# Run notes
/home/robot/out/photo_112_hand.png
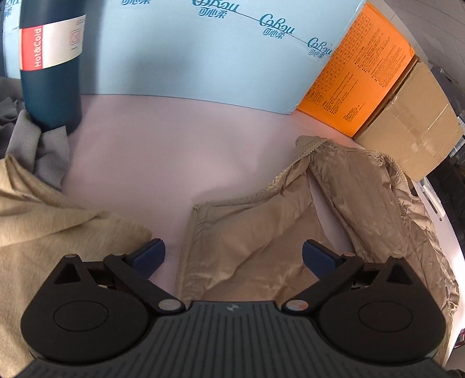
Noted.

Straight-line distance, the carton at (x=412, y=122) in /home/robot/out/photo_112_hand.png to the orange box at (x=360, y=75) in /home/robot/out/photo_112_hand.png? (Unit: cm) 21.2cm.
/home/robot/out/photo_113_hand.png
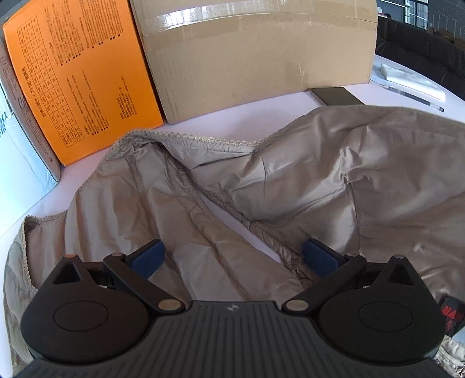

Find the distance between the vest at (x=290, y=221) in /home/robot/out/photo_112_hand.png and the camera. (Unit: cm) 20.8cm.
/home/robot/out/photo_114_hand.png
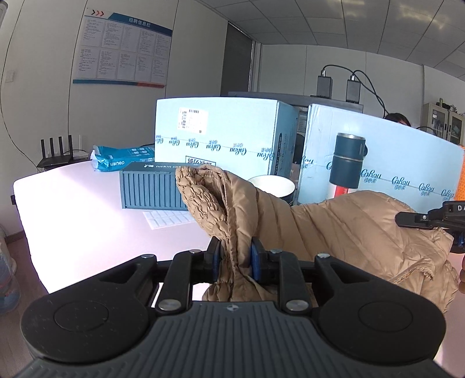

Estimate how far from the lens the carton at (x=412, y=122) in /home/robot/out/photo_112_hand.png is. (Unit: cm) 39.2cm.
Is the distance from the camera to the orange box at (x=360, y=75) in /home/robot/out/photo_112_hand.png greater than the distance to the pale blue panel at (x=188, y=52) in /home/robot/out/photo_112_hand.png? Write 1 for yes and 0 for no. 1
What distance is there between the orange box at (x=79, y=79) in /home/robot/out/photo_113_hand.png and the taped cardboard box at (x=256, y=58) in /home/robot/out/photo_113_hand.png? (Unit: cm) 25.4cm.
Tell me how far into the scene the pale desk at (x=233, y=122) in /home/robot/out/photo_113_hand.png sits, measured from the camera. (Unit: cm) 28.6cm.
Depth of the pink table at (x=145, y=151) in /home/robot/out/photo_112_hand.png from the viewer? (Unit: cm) 20.0cm.
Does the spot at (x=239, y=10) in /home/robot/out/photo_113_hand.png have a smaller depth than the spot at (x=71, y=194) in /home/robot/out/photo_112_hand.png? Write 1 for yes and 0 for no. 0
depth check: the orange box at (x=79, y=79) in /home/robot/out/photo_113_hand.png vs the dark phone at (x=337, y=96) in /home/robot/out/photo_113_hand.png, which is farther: The dark phone.
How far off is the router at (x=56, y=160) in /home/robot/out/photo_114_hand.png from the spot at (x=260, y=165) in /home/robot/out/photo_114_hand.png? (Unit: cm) 151.4cm.
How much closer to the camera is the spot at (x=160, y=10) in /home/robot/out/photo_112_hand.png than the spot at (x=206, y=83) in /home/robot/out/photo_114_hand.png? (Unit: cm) 274.8cm.
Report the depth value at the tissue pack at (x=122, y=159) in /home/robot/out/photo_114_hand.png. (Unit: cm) 79.4cm.
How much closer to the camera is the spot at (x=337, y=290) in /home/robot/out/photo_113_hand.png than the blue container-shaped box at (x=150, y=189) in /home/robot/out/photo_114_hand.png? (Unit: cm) 41.3cm.
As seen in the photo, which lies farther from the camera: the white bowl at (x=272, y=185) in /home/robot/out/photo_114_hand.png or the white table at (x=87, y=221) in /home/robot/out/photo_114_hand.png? The white bowl.
